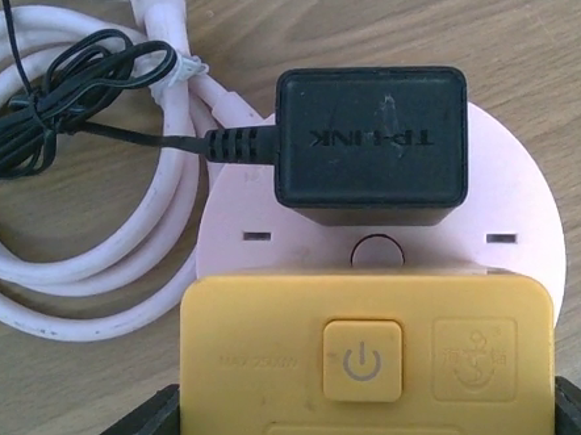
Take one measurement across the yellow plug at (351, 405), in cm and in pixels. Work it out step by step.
Actual size ≈ 5.7 cm
Endpoints: (182, 405), (554, 405)
Apparent size = 554 − 182 = 372 px
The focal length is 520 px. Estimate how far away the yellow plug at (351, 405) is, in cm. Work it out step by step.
Depth = focal length × actual size ÷ apparent size = 520 × 5.7 ÷ 372 = 8.0 cm
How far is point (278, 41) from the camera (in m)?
0.175
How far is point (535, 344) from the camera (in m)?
0.078
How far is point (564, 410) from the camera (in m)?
0.079
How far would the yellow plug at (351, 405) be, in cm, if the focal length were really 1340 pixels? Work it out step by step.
Depth = focal length × actual size ÷ apparent size = 1340 × 5.7 ÷ 372 = 20.5 cm
